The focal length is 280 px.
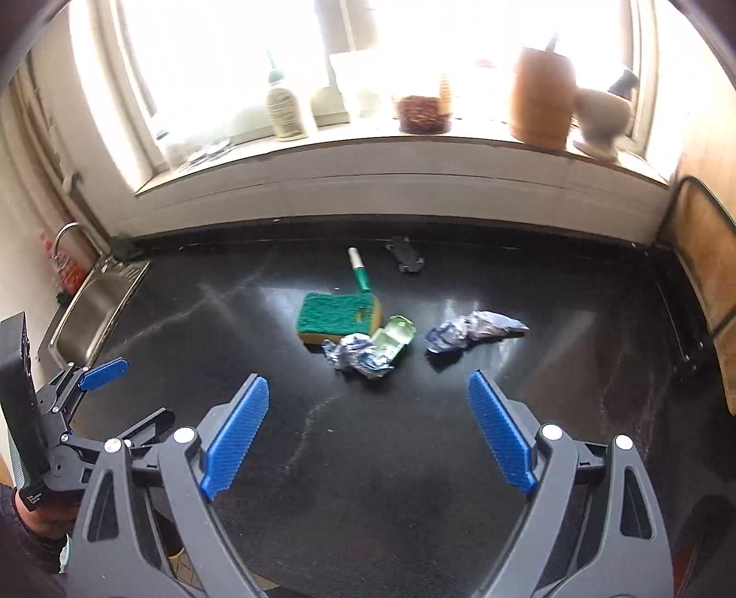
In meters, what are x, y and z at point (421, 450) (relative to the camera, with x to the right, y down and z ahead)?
(0.053, 0.154, 0.260)

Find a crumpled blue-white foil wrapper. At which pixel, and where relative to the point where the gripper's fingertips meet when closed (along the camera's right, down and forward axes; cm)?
(357, 359), offset (-1.5, 2.5, 16.7)

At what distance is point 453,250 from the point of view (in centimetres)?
42.6

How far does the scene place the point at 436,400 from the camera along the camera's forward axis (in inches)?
11.43

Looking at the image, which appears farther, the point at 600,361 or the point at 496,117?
the point at 496,117

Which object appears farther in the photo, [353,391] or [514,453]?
[353,391]

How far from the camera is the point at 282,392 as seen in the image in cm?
32.2

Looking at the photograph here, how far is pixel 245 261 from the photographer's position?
48.8cm

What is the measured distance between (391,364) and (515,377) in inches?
5.92

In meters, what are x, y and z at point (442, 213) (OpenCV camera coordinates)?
(0.113, -0.137, 0.417)

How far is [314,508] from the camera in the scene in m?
0.23

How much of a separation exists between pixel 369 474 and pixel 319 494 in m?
0.06

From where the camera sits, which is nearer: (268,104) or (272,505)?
(272,505)

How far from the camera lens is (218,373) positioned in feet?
1.14

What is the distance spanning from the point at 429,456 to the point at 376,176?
1.225ft

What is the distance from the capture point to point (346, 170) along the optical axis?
0.39 meters

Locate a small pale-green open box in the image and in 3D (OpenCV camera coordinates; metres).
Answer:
[391,339], at (0.025, 0.044, 0.324)

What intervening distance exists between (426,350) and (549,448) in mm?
268

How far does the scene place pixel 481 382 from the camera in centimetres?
10.3
